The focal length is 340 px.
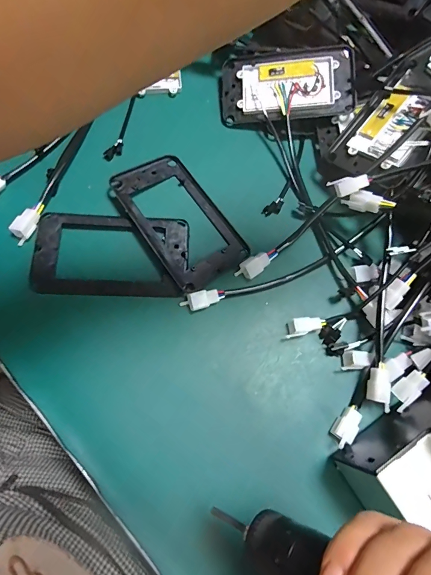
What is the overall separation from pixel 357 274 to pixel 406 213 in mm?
92

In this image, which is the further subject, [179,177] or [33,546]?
[179,177]

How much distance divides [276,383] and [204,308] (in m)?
0.100

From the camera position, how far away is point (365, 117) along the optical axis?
380 millimetres

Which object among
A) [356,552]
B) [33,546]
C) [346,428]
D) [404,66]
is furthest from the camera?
[404,66]

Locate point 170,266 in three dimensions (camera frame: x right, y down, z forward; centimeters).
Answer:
(-4.7, -2.2, 35.1)

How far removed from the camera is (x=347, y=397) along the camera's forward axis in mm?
329

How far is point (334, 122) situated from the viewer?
0.414m

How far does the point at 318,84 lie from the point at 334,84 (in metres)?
0.020

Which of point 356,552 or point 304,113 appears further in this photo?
point 304,113

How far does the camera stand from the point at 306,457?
309 millimetres

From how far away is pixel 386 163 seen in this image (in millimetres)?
353

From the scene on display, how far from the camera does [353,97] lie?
0.407 metres

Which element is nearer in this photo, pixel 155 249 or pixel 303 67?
pixel 155 249

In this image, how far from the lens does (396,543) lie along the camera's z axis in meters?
0.150

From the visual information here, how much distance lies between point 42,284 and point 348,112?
1.307 feet

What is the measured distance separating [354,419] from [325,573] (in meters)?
0.179

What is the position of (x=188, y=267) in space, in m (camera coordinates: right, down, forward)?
(-0.028, -0.020, 0.353)

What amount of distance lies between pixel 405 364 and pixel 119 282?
0.289 meters

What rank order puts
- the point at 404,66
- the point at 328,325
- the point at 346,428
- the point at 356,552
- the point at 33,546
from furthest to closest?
the point at 404,66 > the point at 328,325 > the point at 346,428 > the point at 33,546 > the point at 356,552

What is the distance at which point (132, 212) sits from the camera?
36.0 cm

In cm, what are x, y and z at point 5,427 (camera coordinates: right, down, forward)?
(-25.3, 16.9, 41.2)

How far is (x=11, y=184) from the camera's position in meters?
0.379
